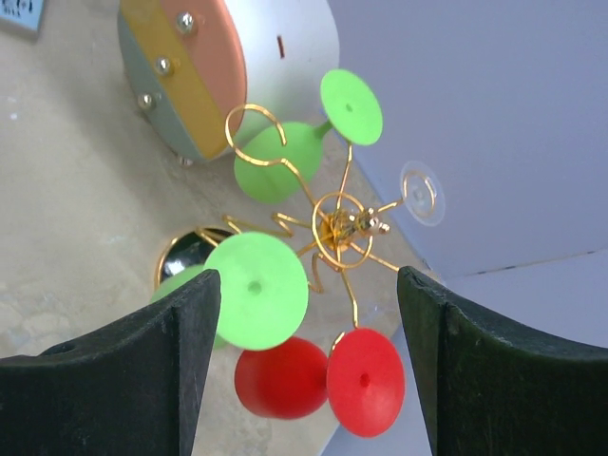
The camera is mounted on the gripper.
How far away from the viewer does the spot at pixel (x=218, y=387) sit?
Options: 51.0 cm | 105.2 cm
51.0 cm

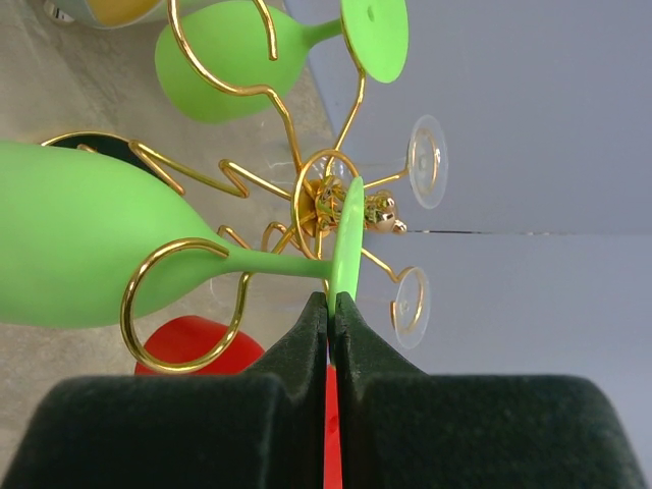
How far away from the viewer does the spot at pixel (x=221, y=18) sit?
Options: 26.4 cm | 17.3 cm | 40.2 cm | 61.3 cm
26.4 cm

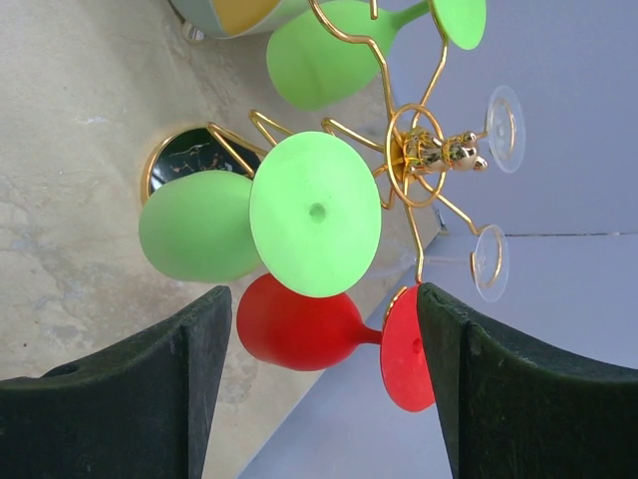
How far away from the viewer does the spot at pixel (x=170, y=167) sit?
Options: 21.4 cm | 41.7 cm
41.7 cm

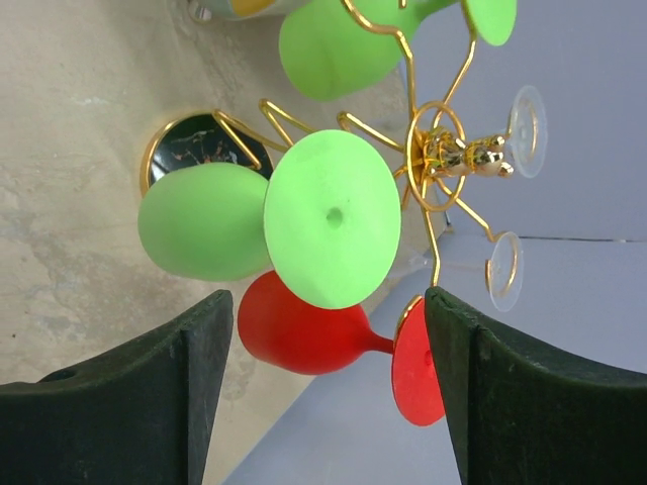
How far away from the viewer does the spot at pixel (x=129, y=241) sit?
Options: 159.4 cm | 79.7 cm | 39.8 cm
39.8 cm

